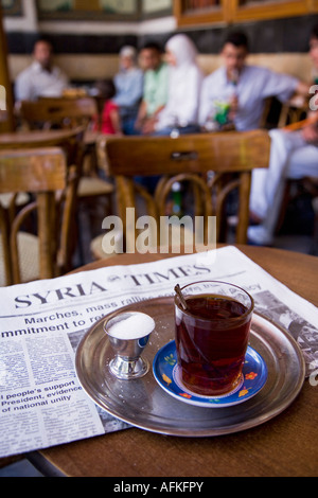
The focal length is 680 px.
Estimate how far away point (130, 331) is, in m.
0.794
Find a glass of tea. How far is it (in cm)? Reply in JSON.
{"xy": [212, 336], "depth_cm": 73.0}
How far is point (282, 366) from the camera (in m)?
0.805
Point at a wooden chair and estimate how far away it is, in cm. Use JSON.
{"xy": [191, 169], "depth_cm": 145.7}
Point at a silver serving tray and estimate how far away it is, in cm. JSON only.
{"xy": [174, 411], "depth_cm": 72.7}
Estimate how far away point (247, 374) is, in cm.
78.4
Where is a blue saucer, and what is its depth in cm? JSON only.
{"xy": [228, 399], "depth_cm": 73.4}
